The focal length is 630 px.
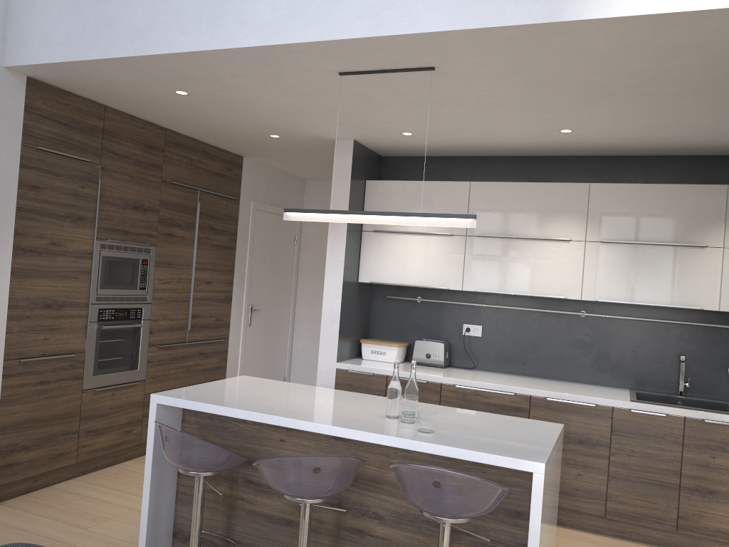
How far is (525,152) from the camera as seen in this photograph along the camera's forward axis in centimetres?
466

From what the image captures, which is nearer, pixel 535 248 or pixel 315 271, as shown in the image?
pixel 535 248

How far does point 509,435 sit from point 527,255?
1.94 m

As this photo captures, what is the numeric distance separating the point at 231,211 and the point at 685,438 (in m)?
3.92

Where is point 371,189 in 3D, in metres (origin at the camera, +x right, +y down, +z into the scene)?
(0.05, -0.65, 4.89)

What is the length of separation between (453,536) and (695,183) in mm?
3058

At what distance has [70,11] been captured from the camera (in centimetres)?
333

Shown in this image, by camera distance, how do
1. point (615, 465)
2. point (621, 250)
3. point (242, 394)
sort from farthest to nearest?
point (621, 250), point (615, 465), point (242, 394)

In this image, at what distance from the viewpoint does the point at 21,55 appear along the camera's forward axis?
11.3ft

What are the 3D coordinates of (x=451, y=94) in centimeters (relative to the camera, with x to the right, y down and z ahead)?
(47, -96, 338)

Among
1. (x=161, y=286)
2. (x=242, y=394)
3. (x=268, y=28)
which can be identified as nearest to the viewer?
(x=268, y=28)

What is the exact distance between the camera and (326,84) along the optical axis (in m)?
3.37

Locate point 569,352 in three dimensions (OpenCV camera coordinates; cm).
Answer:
(150, 57, 460)

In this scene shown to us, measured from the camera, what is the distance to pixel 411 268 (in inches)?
187

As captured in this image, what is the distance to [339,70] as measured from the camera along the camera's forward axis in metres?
3.12

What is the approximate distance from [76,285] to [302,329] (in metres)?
3.00

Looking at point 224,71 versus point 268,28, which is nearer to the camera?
point 268,28

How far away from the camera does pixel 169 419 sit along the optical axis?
10.2 feet

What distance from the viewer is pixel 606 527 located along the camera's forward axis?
3.94 metres

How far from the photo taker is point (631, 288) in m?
4.16

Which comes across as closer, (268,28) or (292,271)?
(268,28)

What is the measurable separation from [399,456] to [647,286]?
90.2 inches

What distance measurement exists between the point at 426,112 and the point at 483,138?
0.70 meters
